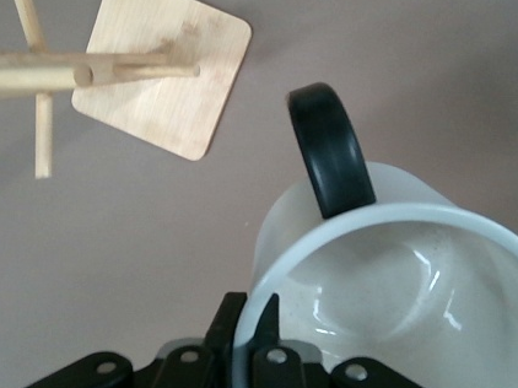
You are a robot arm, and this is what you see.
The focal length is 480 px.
Tell me if the black handle is wider than 3 cm.
Options: No | Yes
Answer: No
Please give distance of the black handle at (329, 145) from the cup at (384, 273).
Options: 10 cm | 25 cm | 16 cm
Answer: 10 cm
how big is the black handle lengthwise
Options: 4 cm | 7 cm
Answer: 4 cm
